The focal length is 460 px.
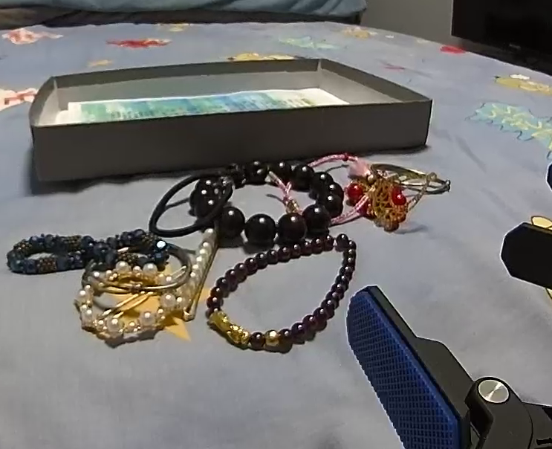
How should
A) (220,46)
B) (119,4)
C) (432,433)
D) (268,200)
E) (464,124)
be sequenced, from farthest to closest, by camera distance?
(119,4) > (220,46) > (464,124) > (268,200) > (432,433)

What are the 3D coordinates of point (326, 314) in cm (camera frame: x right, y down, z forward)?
(2.0, 3.4, 17.3)

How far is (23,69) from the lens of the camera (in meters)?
0.57

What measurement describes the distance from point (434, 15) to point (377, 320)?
7.484 ft

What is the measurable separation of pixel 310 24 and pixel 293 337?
1253 millimetres

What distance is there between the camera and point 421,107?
1.090 ft

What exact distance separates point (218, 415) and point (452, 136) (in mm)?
316

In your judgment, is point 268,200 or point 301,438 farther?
point 268,200

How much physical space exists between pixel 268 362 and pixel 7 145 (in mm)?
276

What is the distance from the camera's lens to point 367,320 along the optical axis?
10.8cm

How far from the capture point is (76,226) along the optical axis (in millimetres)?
214

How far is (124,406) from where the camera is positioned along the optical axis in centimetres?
13.0

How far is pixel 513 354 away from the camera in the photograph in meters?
0.16

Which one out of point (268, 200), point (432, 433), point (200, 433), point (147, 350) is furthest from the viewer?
point (268, 200)

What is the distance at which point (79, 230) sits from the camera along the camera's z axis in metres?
0.21

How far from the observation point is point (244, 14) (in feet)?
4.07

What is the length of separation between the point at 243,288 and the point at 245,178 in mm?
101

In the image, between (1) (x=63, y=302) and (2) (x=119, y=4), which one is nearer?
(1) (x=63, y=302)

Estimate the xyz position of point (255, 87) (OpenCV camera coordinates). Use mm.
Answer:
(-18, -143, 468)

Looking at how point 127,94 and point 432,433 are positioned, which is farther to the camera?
point 127,94

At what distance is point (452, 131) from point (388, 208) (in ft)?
0.65

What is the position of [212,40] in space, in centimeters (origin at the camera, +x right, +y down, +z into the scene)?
(-11.8, -37.0, 86.6)

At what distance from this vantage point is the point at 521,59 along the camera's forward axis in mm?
1463
